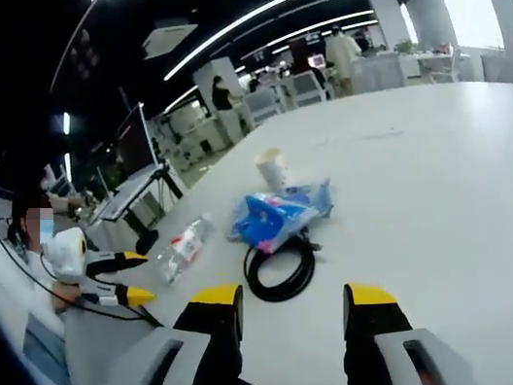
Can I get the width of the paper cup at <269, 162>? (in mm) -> 49mm.
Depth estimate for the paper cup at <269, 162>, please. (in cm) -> 41cm.
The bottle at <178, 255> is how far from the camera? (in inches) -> 13in.
